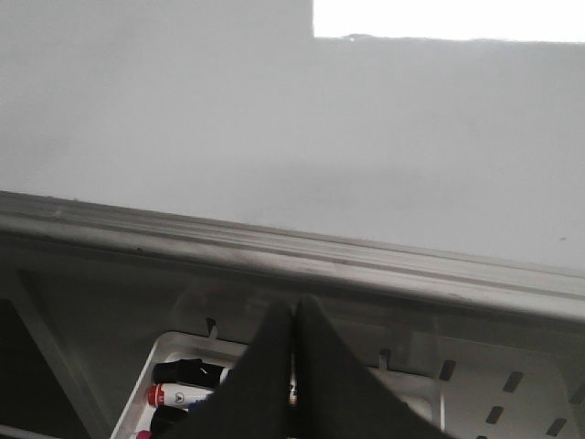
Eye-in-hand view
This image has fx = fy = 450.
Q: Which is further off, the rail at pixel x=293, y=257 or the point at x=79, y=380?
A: point at x=79, y=380
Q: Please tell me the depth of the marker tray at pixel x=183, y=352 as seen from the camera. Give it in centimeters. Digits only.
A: 32.4
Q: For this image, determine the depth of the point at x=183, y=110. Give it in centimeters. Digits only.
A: 21.8
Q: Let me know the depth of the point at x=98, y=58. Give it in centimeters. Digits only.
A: 22.6
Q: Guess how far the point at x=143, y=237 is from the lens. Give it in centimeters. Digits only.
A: 20.2
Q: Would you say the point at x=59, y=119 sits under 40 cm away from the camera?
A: Yes
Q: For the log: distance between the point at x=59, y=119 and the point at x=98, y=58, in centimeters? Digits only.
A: 3.6
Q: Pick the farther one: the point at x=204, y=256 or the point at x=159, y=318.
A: point at x=159, y=318
